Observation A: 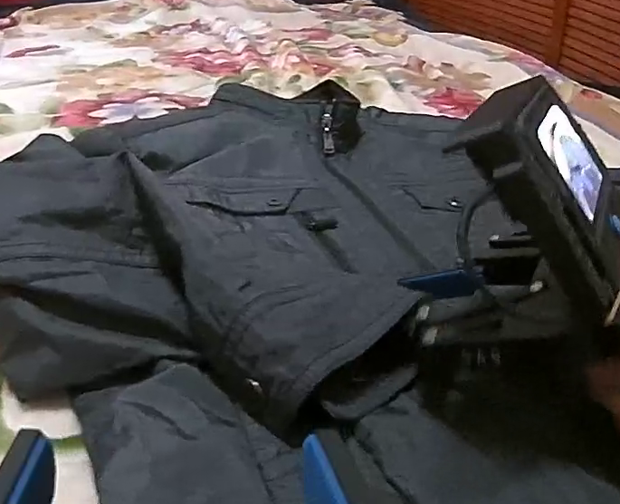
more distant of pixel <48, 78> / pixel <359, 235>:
pixel <48, 78>
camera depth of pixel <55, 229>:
29.5 cm
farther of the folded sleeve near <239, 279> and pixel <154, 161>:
pixel <154, 161>
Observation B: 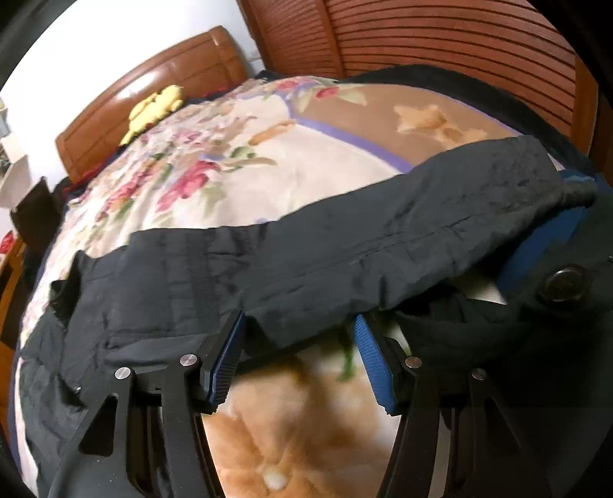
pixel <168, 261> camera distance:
18.8 cm
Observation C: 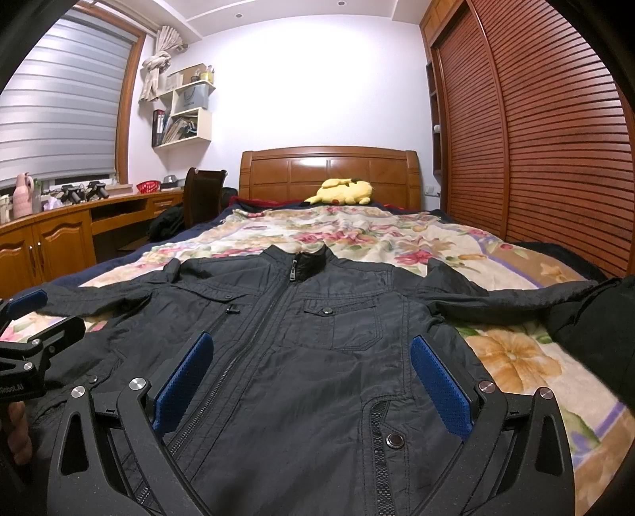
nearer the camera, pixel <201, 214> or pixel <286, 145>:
pixel <201, 214>
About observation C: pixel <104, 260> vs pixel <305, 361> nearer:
pixel <305, 361>
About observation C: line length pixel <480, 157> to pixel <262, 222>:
128.1 cm
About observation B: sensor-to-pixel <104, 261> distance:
27.9 cm
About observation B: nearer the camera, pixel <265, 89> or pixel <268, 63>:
pixel <265, 89>
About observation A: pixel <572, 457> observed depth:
24.9 cm
